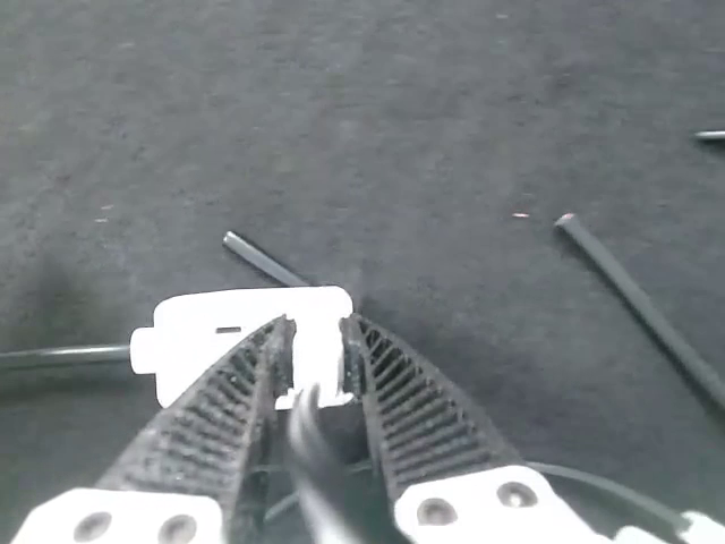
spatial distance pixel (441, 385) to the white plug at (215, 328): 2.4 inches
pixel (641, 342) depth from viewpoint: 5.5 inches
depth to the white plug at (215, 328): 5.2 inches
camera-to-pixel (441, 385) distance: 4.0 inches
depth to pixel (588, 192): 5.7 inches
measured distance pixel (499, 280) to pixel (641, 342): 1.6 inches
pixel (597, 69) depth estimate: 5.9 inches
